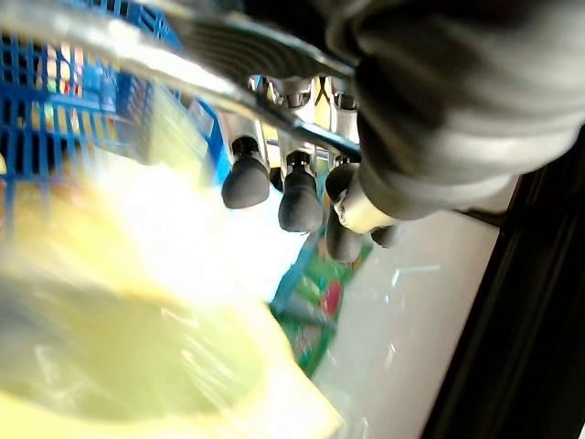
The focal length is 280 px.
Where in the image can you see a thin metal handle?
(165, 73)

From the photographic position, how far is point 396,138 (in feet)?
0.21

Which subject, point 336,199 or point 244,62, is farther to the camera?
point 336,199

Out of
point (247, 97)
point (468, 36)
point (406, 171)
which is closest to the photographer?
point (468, 36)

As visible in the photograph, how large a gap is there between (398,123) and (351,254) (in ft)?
0.24

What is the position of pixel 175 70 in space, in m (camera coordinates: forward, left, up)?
(0.078, 0.033, 0.045)

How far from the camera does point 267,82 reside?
0.436 feet

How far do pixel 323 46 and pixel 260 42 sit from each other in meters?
0.02

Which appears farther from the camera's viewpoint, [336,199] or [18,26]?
[336,199]

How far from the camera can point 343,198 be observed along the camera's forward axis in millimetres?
104

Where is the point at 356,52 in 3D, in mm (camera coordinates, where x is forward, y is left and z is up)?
(63, -13, 40)

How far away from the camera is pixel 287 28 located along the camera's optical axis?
0.07m

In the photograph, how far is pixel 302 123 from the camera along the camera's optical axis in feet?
0.36

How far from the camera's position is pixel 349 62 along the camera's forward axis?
0.225 feet

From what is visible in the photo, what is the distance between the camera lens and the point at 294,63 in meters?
0.08

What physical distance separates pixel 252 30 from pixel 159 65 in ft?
0.09

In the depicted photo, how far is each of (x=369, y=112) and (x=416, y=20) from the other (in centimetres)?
1.8

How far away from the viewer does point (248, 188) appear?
0.428 ft
